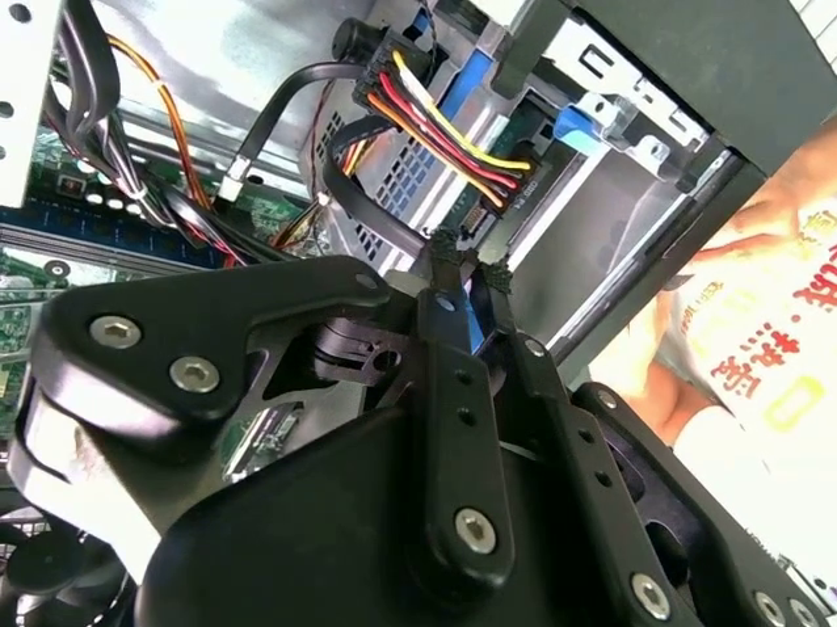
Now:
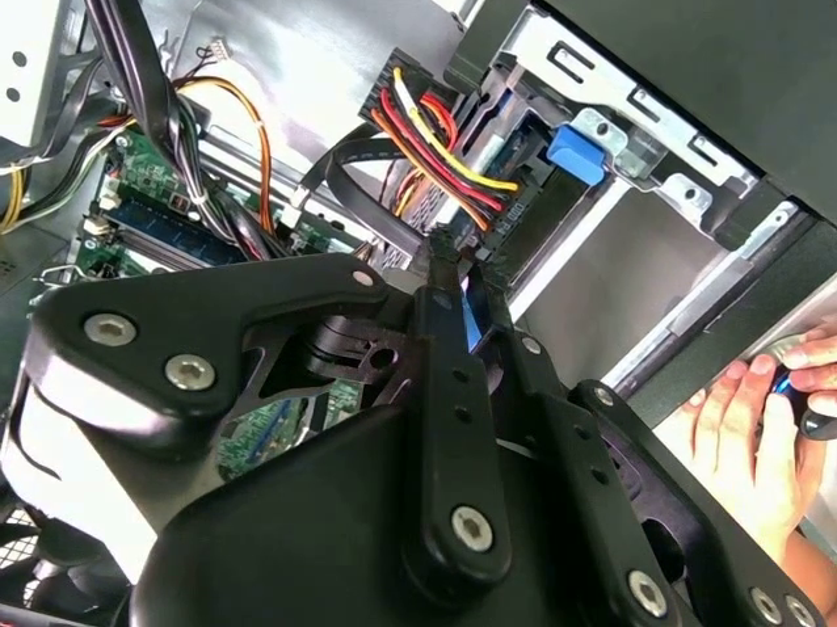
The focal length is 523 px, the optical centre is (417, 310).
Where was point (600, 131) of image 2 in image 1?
[597, 109]
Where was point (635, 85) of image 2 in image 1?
[640, 75]
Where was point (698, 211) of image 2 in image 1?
[658, 162]
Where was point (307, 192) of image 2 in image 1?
[248, 162]
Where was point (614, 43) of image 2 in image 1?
[634, 45]
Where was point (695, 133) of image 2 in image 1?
[676, 107]
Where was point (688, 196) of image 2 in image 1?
[652, 151]
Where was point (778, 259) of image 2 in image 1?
[717, 194]
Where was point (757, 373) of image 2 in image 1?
hidden
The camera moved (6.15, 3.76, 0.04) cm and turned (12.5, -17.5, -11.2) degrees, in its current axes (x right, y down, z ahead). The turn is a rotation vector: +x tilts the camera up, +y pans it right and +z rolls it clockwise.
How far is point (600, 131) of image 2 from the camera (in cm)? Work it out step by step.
Match in image 1: (597, 109)
Lens distortion: small
Without the rotation = (597, 109) rotated by (-12.5, 17.5, 11.2) degrees = (818, 267)
Disparity in x = 818 − 600 = 218 px
Pixels from centre = 818 − 417 = 401 px
Depth = (focal length × move right − pixels from centre × move ahead) / disparity = (523 × 6.15 − 401 × 0.04) / 218 = (3216.45 − 16.04) / 218 = 3200.41 / 218 = 14.7 cm
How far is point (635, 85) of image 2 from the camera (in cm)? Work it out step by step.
Match in image 1: (640, 75)
Lens distortion: small
Without the rotation = (640, 75) rotated by (-12.5, 17.5, 11.2) degrees = (879, 237)
Disparity in x = 879 − 635 = 244 px
Pixels from centre = 879 − 417 = 462 px
Depth = (focal length × move right − pixels from centre × move ahead) / disparity = (523 × 6.15 − 462 × 0.04) / 244 = (3216.45 − 18.48) / 244 = 3197.97 / 244 = 13.1 cm
